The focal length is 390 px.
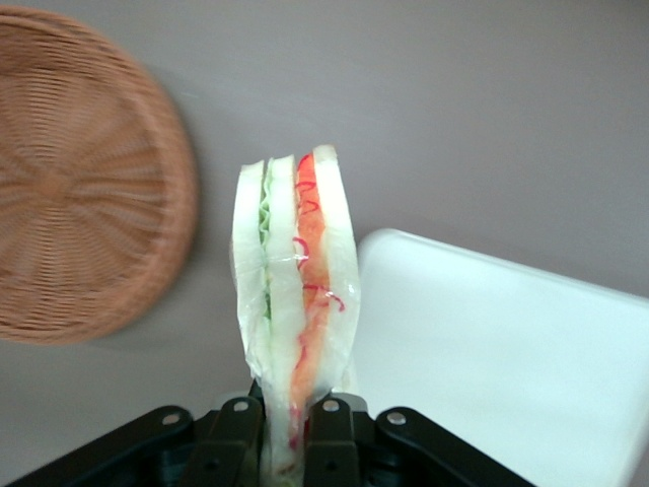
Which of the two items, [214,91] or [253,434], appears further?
[214,91]

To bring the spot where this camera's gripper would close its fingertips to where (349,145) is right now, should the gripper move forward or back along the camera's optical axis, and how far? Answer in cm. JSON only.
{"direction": "forward", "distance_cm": 23.8}

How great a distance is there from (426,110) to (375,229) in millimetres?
132

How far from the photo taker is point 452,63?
0.391m

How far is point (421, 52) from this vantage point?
38.9cm

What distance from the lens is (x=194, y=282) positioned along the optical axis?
41.8 centimetres

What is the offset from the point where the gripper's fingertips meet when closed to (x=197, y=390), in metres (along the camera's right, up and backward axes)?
(-0.134, -0.106, -0.275)

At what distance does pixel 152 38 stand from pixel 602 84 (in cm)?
45.2

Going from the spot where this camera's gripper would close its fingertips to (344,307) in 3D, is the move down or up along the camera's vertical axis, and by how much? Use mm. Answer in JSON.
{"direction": "up", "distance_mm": 32}

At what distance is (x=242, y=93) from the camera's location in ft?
1.278

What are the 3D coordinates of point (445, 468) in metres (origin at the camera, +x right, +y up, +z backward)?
(0.027, -0.050, -0.089)

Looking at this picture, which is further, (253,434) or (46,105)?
(46,105)

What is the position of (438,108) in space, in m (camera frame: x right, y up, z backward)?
(0.113, 0.143, -0.398)

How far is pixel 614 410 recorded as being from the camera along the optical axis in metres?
0.457

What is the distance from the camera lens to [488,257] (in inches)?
16.65

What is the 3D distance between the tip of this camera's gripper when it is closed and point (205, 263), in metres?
0.280

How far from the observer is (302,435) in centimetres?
12.1

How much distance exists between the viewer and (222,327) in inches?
16.83

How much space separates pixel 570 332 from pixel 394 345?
199 millimetres

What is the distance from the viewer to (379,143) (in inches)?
15.82

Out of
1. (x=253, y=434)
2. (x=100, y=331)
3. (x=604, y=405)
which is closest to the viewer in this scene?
(x=253, y=434)

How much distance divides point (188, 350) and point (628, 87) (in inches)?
21.15

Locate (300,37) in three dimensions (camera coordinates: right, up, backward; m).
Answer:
(-0.026, 0.207, -0.383)

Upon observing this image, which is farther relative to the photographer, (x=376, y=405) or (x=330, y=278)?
(x=376, y=405)

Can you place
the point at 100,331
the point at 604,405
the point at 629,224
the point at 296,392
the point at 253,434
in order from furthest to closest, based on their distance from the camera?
the point at 604,405 → the point at 629,224 → the point at 100,331 → the point at 296,392 → the point at 253,434

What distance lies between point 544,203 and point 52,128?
50.0cm

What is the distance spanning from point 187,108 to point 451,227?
0.297 meters
